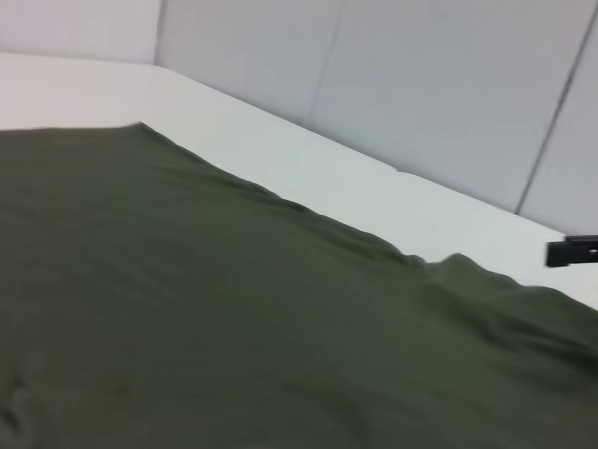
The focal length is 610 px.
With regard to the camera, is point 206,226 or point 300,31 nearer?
point 206,226

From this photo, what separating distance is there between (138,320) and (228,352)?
0.062m

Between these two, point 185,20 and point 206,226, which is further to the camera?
point 185,20

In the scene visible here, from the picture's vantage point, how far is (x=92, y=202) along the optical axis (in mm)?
545

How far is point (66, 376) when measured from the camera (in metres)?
0.327

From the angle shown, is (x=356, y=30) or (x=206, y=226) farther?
(x=356, y=30)

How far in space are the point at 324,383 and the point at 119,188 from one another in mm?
314

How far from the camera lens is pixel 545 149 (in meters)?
0.866

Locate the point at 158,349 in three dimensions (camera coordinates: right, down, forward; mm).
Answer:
(-85, 76, 370)

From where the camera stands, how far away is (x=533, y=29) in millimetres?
847

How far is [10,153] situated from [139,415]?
1.279 feet

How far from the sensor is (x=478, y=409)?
0.396 meters

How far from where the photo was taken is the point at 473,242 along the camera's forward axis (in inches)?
28.34

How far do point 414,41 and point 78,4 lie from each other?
57.2 centimetres

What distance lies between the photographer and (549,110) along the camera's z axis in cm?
85.5

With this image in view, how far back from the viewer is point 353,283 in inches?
20.58

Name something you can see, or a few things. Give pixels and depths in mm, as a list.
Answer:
- shirt [231,319]: 420 mm

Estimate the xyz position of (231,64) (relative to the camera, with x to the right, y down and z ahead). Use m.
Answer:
(-0.125, -0.296, 1.133)
